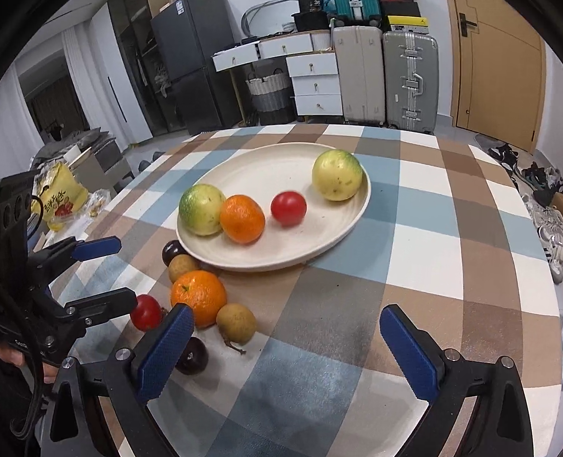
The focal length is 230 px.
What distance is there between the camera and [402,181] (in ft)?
0.822

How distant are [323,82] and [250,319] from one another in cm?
178.0

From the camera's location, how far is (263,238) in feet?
0.727

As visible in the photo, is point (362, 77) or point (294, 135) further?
point (362, 77)

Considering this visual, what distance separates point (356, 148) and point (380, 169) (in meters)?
0.072

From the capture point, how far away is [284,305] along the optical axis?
16.9 centimetres

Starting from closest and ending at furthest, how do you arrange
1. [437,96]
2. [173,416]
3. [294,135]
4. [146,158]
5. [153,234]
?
[173,416]
[153,234]
[294,135]
[437,96]
[146,158]

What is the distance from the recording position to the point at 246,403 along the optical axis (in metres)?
0.118

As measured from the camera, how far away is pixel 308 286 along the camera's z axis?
6.97 inches

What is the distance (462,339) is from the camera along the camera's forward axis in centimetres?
11.1

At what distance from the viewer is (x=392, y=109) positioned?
54.48 inches

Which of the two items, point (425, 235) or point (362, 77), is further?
point (362, 77)

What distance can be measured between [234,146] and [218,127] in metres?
1.831

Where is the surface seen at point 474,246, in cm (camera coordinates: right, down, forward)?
(18.7, 1.4, 16.2)

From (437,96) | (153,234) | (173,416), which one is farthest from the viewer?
(437,96)

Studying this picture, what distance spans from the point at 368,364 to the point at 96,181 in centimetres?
154.8

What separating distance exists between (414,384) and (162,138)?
3.436 metres

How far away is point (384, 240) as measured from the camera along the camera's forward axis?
0.636ft

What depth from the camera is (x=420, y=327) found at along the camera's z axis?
13.0 cm

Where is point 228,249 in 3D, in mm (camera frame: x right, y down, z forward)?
(-52, 20, 219)

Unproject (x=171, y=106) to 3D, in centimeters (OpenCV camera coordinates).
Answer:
(-130.6, -146.7, 221.1)

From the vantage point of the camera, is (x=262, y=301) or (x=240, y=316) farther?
(x=262, y=301)

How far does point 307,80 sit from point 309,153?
1578mm
